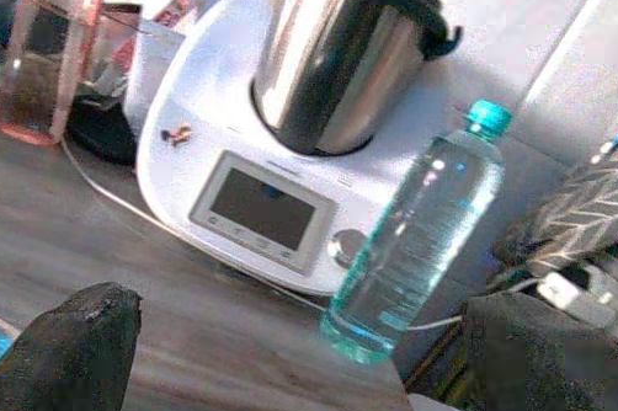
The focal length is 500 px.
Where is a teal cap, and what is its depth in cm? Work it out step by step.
Position in the image: (486, 113)
Edges: (473, 107), (507, 125)
Span in pixels = √((507 − 473)² + (125 − 107)²) = 38 px
Actual span ≈ 2.8 cm
Depth = focal length × actual span ÷ span in pixels = 500 × 2.8 ÷ 38 = 36.8 cm
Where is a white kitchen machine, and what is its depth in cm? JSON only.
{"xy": [292, 117], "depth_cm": 47.7}
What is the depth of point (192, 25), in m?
0.65
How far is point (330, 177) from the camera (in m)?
0.50
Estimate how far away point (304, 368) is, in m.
0.38
